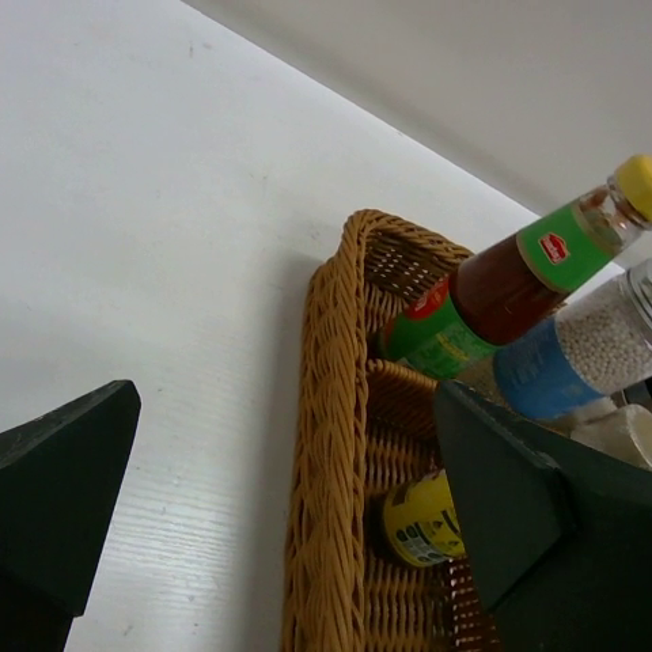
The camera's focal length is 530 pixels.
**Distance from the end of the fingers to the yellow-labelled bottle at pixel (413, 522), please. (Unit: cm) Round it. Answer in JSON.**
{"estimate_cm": 15}

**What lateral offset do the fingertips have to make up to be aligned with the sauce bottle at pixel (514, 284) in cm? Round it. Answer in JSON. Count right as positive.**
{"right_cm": 11}

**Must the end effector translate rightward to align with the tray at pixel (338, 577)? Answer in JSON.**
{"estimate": true}

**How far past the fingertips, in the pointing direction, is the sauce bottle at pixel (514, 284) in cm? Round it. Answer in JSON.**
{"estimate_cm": 11}

